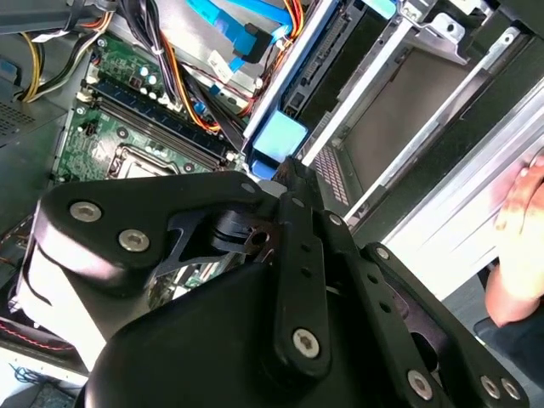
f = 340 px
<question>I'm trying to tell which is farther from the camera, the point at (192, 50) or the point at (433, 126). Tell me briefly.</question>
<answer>The point at (192, 50) is further away.</answer>
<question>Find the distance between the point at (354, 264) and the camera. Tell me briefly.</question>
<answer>About 101 mm from the camera.</answer>
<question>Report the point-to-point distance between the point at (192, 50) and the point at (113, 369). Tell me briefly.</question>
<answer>roughly 318 mm</answer>
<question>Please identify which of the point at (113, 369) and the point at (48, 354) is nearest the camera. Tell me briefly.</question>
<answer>The point at (113, 369), by the look of it.</answer>
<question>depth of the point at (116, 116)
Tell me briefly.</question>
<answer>Depth: 330 mm.</answer>
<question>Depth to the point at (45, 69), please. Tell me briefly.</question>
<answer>Maybe 317 mm.</answer>
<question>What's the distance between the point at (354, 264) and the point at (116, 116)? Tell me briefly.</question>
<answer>The distance is about 308 mm.</answer>
